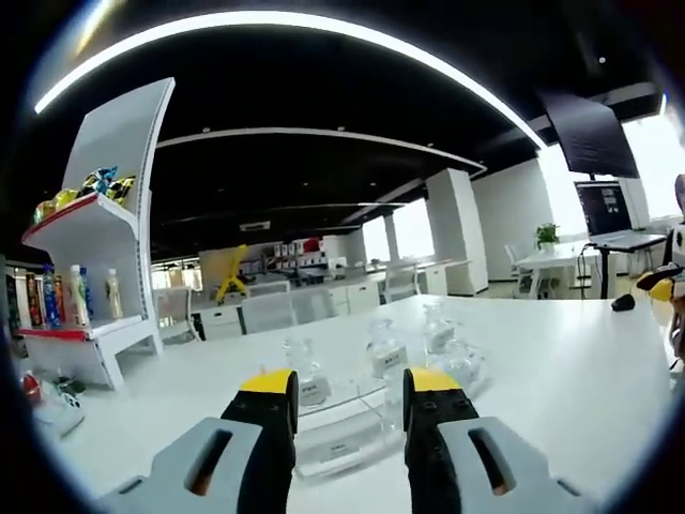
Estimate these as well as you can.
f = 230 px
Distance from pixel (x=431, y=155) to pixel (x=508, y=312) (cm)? 381.0 cm
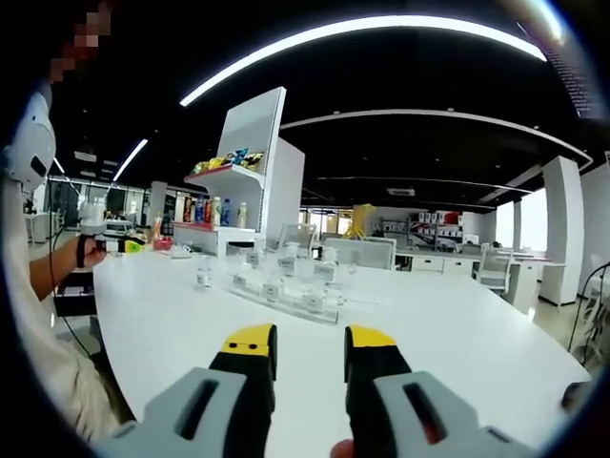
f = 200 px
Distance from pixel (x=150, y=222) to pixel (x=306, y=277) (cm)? 761.3 cm
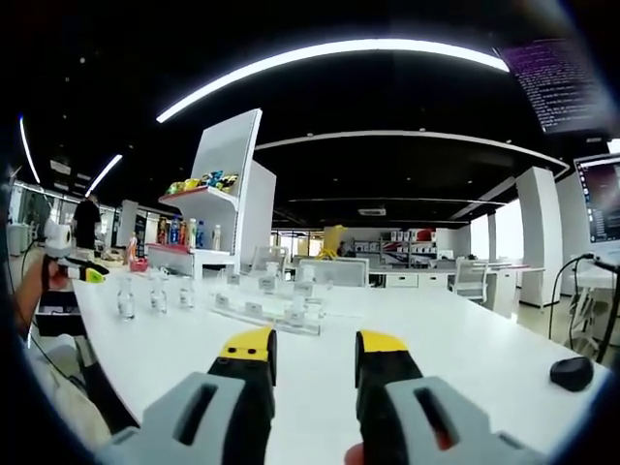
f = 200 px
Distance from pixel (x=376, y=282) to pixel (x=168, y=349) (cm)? 265.3 cm
